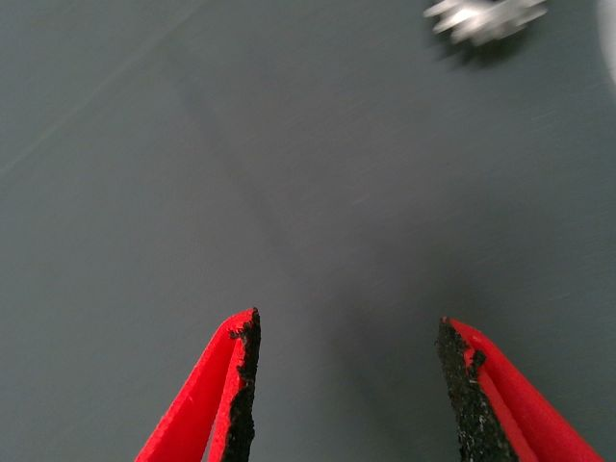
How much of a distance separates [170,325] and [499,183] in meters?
0.169

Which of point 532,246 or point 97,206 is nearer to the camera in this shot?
point 532,246

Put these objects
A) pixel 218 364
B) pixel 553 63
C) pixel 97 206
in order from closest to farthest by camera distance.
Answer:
1. pixel 218 364
2. pixel 553 63
3. pixel 97 206

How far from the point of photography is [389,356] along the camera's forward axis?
6.51 inches

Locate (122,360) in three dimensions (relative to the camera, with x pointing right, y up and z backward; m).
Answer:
(-0.101, -0.066, -0.196)

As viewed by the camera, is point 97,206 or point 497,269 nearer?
point 497,269

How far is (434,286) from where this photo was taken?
6.38 inches

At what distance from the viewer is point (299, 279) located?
0.176m

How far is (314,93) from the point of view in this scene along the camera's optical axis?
0.581 ft

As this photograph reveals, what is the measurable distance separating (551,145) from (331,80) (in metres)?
0.100

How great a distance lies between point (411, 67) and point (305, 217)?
8.2 centimetres

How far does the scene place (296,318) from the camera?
0.576 feet

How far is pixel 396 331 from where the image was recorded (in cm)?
16.5

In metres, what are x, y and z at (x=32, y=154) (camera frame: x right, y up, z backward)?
(-0.164, 0.047, -0.215)

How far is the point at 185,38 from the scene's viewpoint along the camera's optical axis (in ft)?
0.637

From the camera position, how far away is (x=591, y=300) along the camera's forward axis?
149mm

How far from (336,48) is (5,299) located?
9.13 inches
